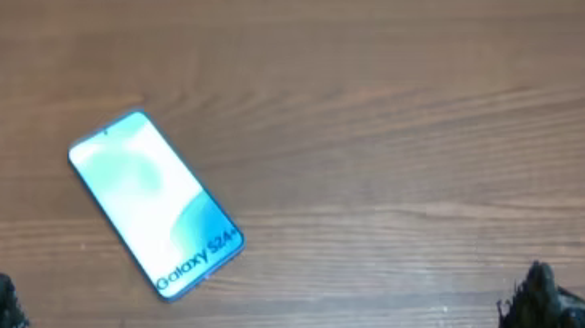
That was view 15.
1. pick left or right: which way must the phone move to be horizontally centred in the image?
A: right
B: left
A
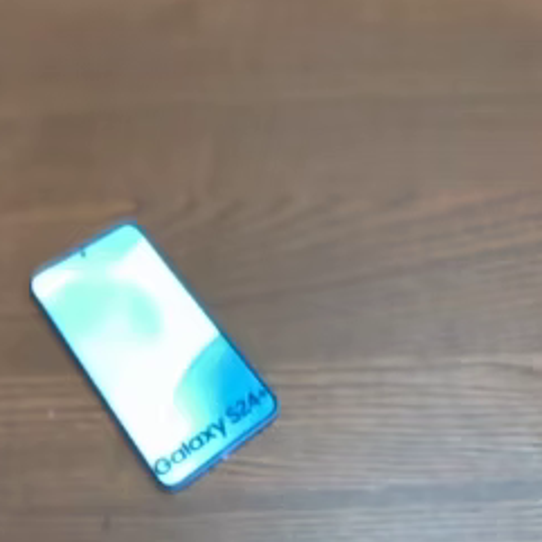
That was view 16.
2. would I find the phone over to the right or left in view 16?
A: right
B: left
B
